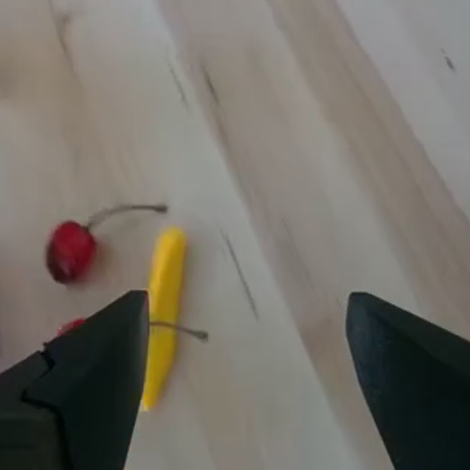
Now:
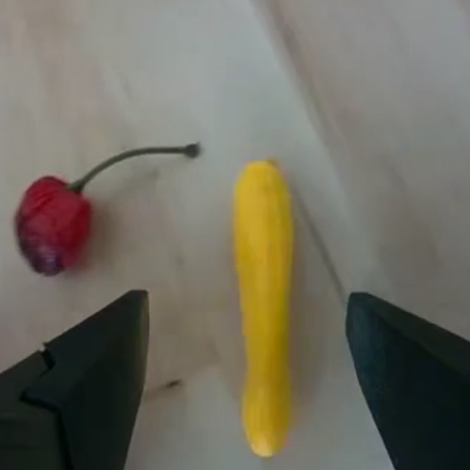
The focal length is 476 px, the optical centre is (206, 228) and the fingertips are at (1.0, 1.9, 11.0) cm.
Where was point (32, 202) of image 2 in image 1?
[59, 236]
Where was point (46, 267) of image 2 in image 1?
[63, 277]
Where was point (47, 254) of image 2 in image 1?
[65, 268]
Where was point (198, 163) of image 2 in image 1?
[164, 216]
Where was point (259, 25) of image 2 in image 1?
[209, 133]
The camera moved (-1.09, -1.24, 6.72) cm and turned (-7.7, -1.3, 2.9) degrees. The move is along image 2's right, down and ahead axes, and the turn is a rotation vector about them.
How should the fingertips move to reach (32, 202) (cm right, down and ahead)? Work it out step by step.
In image 1: (59, 236)
Lens distortion: small
Corrected for the turn = (59, 236) rotated by (7.7, 1.3, -2.9) degrees = (69, 179)
Disparity in x = 69 - 32 = 37 px
Pixels from centre = 69 - 206 = -137 px
Depth = (focal length · move right - pixels from centre · move ahead) / disparity = (476 · (-1.09) - (-137) · 6.72) / 37 = (-518.84 - (-920.64)) / 37 = 401.8 / 37 = 10.9 cm
Right of the camera = (x - centre x) · depth / focal length = (32 - 206) · 10.9 / 476 = -4.0 cm
Down from the camera = (y - centre y) · depth / focal length = (202 - 228) · 10.9 / 476 = -0.6 cm
From the fingertips = (right, down, depth) - fingertips = (-4.0, -0.6, 10.9) - (1.0, 1.9, 11.0) = (-5.0, -2.5, -0.1) cm
Between the fingers? no
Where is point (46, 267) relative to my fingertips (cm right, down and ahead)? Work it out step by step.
In image 1: (63, 277)
Lens distortion: small
Corrected for the turn = (63, 277) rotated by (7.7, 1.3, -2.9) degrees = (77, 220)
Disparity in y = 220 - 267 = -47 px
Pixels from centre = 220 - 228 = -8 px
Depth = (focal length · move down - pixels from centre · move ahead) / disparity = (476 · (-1.24) - (-8) · 6.72) / (-47) = (-590.24 - (-53.76)) / (-47) = -536.48 / (-47) = 11.4 cm
Right of the camera = (x - centre x) · depth / focal length = (46 - 206) · 11.4 / 476 = -3.8 cm
Down from the camera = (y - centre y) · depth / focal length = (267 - 228) · 11.4 / 476 = 0.9 cm
From the fingertips = (right, down, depth) - fingertips = (-3.8, 0.9, 11.4) - (1.0, 1.9, 11.0) = (-4.8, -1.0, 0.4) cm
Between the fingers? maybe
